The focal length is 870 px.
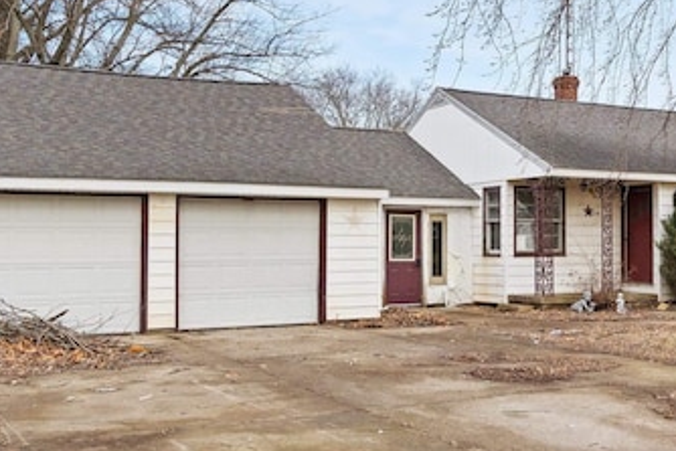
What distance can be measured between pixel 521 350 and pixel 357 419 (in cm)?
465

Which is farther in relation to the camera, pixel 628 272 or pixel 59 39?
pixel 59 39

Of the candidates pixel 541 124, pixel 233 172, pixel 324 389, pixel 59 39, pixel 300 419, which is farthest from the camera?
pixel 59 39

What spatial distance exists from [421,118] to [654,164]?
5.61 meters

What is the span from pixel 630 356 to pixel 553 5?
18.1 feet

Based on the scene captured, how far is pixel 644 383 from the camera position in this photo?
27.1 ft

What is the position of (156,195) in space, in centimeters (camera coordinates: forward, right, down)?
(1319, -262, -46)

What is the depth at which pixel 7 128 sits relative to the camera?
13.1 m

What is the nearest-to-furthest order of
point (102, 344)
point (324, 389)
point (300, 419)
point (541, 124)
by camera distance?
point (300, 419)
point (324, 389)
point (102, 344)
point (541, 124)

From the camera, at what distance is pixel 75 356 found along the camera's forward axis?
10672 millimetres

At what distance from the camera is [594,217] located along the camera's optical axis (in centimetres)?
1771

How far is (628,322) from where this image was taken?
14103mm

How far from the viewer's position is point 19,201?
41.2ft

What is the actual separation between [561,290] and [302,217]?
6054mm

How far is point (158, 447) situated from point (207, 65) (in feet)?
66.5

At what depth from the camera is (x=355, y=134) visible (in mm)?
18869

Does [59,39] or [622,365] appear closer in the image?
[622,365]

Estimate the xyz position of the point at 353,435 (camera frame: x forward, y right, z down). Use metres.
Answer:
(6.26, 0.12, 1.49)

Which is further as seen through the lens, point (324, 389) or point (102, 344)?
point (102, 344)

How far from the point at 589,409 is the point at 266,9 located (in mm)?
20051

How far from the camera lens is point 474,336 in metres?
12.6

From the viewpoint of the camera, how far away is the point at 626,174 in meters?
16.6

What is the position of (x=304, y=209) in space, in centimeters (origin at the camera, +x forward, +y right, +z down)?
(1431, -52, -27)
